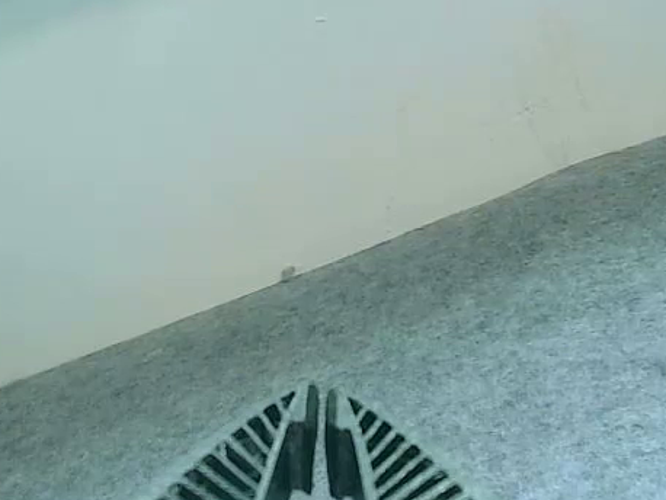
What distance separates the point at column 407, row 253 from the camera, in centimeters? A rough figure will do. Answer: 44 cm
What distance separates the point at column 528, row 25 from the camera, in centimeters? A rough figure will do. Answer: 42 cm
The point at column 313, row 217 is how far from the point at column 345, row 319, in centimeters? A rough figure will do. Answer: 9 cm
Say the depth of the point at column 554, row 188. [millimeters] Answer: 445 mm
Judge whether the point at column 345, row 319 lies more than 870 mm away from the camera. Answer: no
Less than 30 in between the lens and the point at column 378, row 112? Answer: yes
